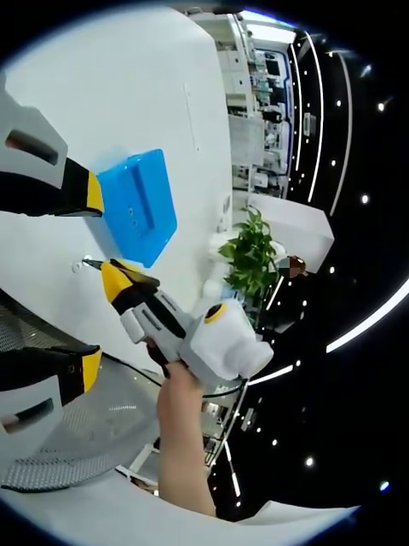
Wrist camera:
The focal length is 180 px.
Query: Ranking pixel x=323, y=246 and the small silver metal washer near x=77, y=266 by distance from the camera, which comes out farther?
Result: pixel x=323, y=246
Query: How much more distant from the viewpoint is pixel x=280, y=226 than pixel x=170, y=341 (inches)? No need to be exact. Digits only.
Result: 102
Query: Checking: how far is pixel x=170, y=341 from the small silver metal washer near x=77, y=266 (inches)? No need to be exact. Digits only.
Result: 6
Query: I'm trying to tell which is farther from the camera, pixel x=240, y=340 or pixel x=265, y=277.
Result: pixel x=265, y=277
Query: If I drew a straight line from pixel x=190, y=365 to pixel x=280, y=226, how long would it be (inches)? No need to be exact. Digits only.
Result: 128
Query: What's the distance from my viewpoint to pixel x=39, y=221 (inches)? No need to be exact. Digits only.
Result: 6
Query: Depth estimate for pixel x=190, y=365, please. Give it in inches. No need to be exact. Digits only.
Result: 6
